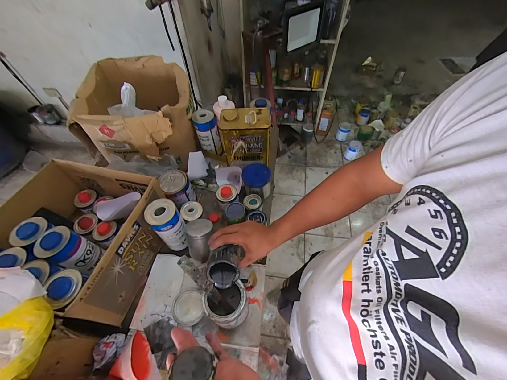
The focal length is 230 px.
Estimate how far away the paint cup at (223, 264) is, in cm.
51.5
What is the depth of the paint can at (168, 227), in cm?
68.7
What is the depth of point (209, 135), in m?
0.872
